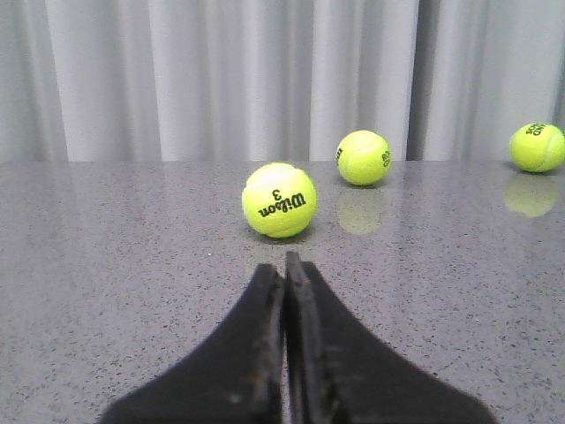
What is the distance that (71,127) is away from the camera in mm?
640

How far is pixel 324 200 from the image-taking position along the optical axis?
49.6 centimetres

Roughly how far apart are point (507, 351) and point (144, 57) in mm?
583

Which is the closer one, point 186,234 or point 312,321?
point 312,321

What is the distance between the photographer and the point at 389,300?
30.0 cm

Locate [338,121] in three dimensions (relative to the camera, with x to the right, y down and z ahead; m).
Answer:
(0.084, -0.108, 0.657)

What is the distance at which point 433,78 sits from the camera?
2.077 ft

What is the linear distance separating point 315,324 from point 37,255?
1.173 feet

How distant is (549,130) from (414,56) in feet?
0.678

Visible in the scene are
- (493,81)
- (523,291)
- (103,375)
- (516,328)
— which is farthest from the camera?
(493,81)

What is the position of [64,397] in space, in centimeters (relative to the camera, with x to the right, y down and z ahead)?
(-11.0, 10.3, 21.9)

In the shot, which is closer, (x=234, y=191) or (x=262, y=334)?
(x=262, y=334)

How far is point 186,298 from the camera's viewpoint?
30.4cm

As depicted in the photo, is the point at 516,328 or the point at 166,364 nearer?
the point at 166,364

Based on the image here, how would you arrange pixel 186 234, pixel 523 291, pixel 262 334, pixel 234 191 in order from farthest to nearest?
pixel 234 191 > pixel 186 234 > pixel 523 291 > pixel 262 334

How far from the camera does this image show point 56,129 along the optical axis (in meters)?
0.661

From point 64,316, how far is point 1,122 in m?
0.496

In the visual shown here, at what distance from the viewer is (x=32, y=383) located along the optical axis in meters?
0.228

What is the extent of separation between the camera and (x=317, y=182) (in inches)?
22.41

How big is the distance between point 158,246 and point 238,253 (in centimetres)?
7.4

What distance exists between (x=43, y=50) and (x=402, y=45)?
20.04 inches

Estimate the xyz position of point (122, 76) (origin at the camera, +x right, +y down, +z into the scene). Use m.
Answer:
(-0.239, -0.172, 0.648)

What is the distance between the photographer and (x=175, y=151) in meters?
0.663
